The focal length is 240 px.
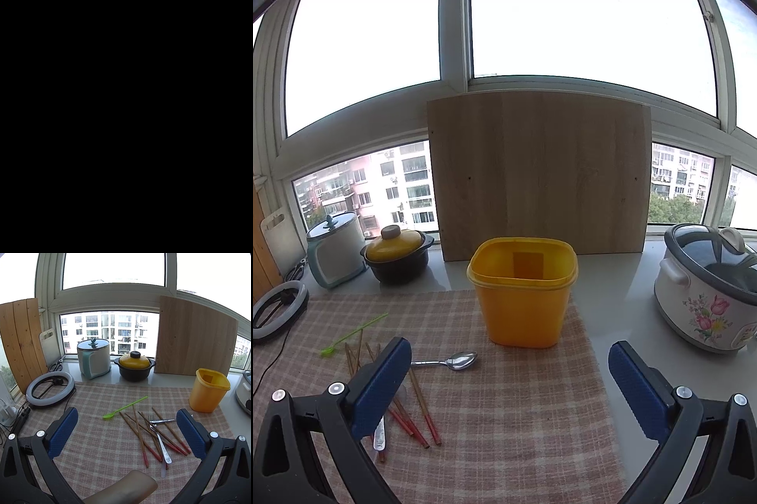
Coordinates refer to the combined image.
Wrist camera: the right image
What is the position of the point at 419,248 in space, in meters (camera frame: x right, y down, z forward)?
(-0.192, -0.008, 0.512)

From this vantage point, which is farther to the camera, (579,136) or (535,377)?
(579,136)

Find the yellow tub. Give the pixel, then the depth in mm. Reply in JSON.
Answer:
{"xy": [523, 294], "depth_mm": 288}

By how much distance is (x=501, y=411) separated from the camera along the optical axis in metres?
0.262

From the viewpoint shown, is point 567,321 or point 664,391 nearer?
point 664,391

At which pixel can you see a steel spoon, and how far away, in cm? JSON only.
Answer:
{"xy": [450, 361], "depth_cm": 32.6}

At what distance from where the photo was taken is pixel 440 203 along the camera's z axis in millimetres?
551

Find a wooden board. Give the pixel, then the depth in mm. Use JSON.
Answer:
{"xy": [541, 174], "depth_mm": 527}

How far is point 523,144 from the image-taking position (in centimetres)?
50.0

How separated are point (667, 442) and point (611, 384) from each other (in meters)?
0.297

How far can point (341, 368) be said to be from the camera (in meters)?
0.310

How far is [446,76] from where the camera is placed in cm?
45.1

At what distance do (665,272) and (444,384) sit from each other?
41.5 centimetres

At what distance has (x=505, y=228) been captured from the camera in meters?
0.577

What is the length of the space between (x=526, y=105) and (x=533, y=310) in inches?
17.29

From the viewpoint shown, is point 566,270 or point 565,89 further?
point 565,89

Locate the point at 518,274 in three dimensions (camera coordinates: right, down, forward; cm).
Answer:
(2.3, 3.8, 40.3)

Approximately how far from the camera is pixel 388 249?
1.617 ft

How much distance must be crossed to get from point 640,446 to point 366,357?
44.8cm

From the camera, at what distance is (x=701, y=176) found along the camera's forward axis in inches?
24.44
